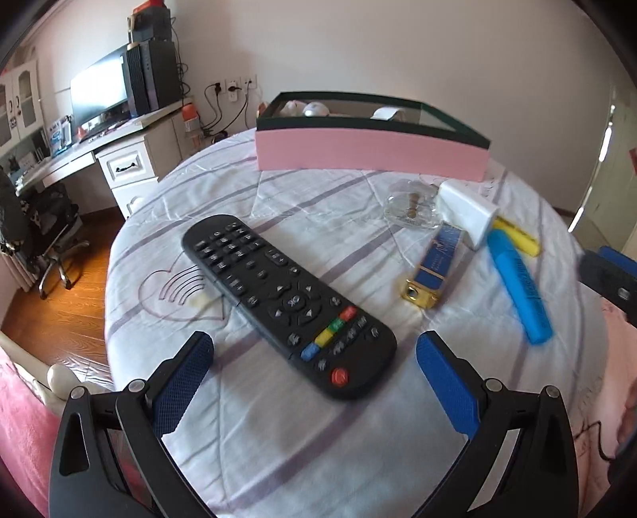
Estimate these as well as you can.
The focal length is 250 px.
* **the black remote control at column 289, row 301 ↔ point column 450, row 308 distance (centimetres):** 9.4
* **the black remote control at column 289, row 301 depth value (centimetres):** 11.7
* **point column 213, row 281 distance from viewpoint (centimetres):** 13.0
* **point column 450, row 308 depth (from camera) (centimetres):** 12.8
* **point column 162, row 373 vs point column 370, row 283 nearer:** point column 162, row 373
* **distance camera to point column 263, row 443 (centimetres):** 8.0
